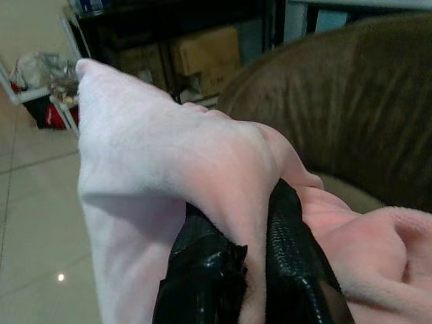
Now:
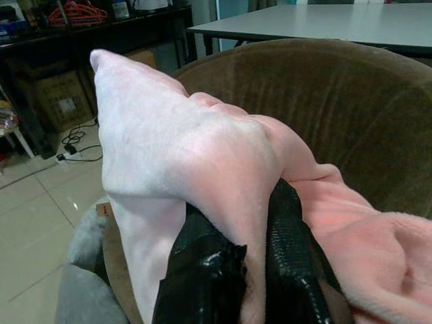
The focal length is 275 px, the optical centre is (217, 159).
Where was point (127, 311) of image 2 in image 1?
out of view
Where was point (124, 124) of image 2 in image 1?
moved
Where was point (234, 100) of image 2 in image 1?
[347, 91]
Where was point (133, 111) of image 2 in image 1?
moved
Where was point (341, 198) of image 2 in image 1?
moved
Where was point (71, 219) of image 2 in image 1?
hidden
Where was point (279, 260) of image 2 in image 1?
on the gripper
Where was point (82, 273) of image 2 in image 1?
hidden
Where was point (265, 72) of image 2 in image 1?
[403, 57]
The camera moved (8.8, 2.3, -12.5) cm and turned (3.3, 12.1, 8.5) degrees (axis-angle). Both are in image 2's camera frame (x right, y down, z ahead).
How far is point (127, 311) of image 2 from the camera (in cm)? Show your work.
In image 1: out of view, so can't triangulate
Depth ≈ 56.6 cm
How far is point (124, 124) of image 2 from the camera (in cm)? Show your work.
In image 1: it moved, so can't triangulate
Depth ≈ 13.1 cm
